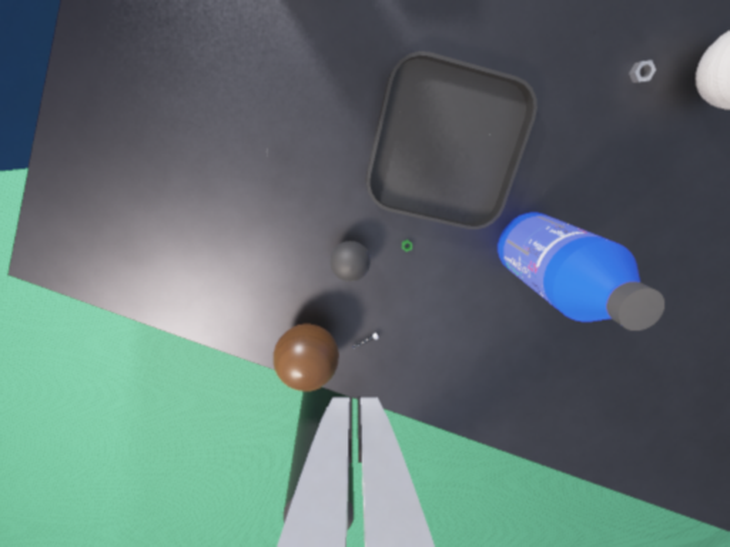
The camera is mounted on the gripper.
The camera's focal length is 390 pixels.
Query: how far the nut at (x=648, y=71) from the bottle at (x=579, y=272)
Options: 42 cm | 22 cm
Result: 22 cm
Query: Depth of the bottle at (x=579, y=272) from the viewer?
Options: 57 cm | 28 cm | 116 cm | 235 cm
Result: 28 cm
Query: Can you tell how far the ball at (x=350, y=261) is from the camera?
Options: 36 cm | 117 cm | 65 cm | 20 cm
Result: 36 cm
Query: Figure out whether the tray at (x=449, y=140) or the spot at (x=471, y=457) is nearer the camera.
Options: the spot at (x=471, y=457) | the tray at (x=449, y=140)
Result: the tray at (x=449, y=140)
Query: Find the depth of the nut at (x=648, y=71).
Options: 75 cm | 35 cm
Result: 35 cm
Query: what is distance between the tray at (x=449, y=140) and the ball at (x=350, y=261)
Options: 3 cm | 7 cm | 15 cm | 31 cm
Result: 15 cm
Query: Camera distance of the spot at (x=442, y=537)?
Options: 288 cm | 98 cm | 495 cm | 168 cm
Result: 168 cm
Query: Estimate the distance from the camera to the spot at (x=22, y=435).
Options: 85 cm | 140 cm | 52 cm
Result: 140 cm
